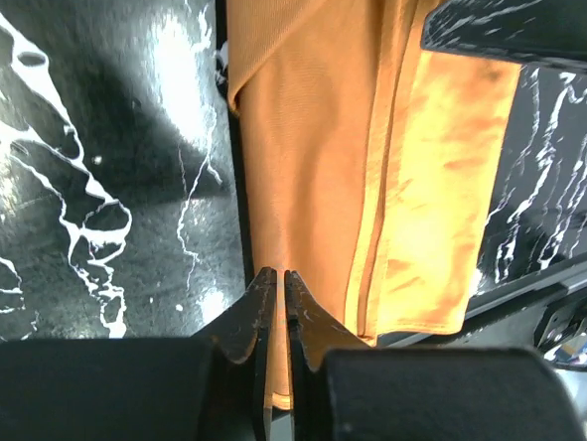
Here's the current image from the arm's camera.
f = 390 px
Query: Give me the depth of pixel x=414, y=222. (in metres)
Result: 0.233 meters
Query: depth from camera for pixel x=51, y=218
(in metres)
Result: 0.147 meters
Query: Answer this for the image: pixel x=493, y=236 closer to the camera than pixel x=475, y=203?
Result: No
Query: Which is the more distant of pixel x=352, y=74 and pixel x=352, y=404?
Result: Pixel x=352, y=74
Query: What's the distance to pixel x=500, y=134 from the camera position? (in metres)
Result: 0.221 meters
